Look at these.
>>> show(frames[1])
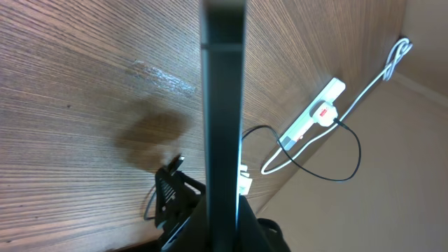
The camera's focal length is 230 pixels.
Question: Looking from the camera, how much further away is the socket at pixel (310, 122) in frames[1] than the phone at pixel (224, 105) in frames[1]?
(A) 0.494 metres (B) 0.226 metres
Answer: (A)

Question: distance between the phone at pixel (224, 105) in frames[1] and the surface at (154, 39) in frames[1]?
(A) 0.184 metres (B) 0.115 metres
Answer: (A)

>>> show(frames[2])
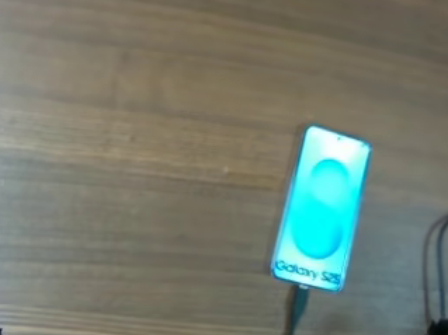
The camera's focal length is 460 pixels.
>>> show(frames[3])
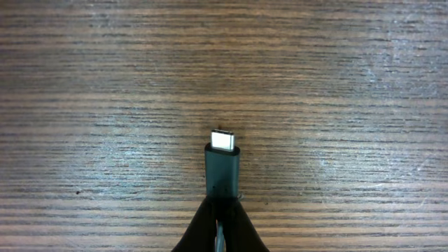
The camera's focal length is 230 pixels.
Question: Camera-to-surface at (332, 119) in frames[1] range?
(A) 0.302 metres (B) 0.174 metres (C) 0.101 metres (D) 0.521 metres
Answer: (D)

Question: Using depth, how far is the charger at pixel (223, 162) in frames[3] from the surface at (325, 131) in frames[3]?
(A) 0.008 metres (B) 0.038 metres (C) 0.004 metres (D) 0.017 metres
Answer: (B)

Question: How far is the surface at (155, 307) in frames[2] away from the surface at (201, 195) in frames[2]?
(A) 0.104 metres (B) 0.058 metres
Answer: (A)

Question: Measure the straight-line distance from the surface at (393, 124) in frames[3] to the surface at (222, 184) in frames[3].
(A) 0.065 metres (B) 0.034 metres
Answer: (A)

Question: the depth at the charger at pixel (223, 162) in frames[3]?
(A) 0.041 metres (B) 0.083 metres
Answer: (B)

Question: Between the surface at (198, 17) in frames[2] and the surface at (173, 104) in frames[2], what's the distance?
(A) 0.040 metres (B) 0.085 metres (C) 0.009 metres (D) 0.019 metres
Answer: (B)

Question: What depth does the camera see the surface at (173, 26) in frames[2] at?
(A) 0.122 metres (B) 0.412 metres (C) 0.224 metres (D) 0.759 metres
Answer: (B)

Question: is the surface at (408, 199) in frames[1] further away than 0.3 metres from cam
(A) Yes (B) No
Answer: (A)

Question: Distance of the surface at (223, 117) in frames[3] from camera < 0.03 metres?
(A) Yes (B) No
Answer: (B)

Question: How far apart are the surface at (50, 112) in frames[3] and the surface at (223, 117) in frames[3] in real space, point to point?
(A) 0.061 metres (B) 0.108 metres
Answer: (A)

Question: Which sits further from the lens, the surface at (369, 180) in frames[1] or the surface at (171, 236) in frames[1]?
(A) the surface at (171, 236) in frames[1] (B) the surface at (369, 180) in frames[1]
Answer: (B)

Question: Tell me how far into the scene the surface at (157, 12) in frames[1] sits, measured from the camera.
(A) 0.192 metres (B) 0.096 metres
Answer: (A)

